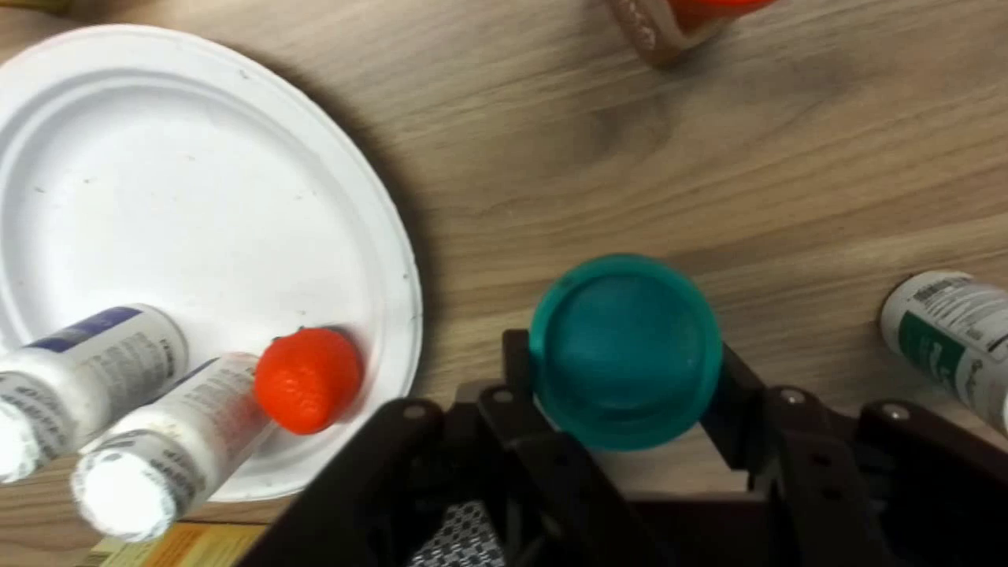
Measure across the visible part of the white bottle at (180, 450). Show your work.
Actual span: about 4.2 cm
Edge pixels: (146, 406), (213, 491)
Apparent span = sqrt((213 - 146)^2 + (491 - 406)^2) = 108 px
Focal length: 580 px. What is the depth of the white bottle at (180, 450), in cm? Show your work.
Depth = focal length * actual span / apparent span = 580 * 4.2 / 108 = 22.6 cm
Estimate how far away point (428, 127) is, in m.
0.240
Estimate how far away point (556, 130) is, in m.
0.235
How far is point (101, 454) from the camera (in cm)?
20.6
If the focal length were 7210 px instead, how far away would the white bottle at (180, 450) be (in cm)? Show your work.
Depth = focal length * actual span / apparent span = 7210 * 4.2 / 108 = 280.4 cm
